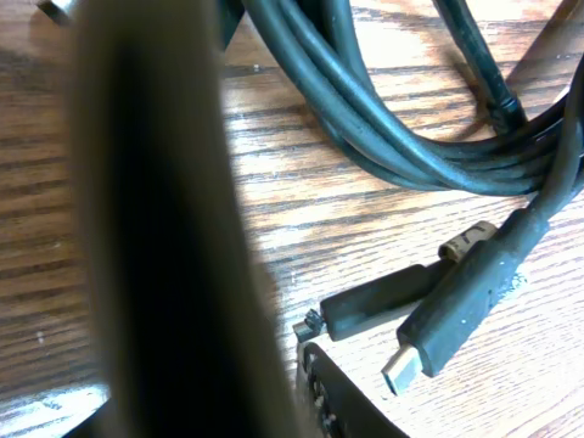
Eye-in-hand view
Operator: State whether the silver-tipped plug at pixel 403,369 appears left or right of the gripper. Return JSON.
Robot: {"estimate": "right"}
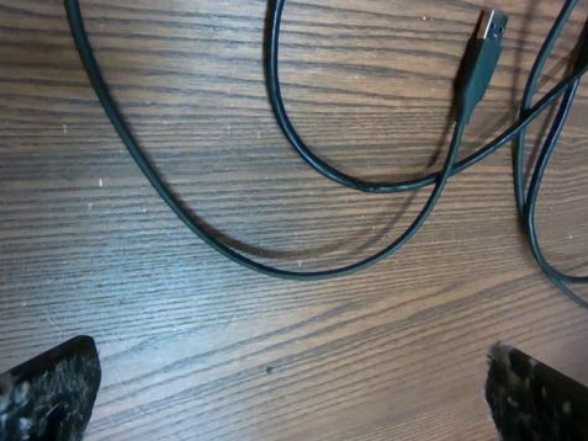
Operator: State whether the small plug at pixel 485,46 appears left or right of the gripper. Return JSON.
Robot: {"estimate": "right"}
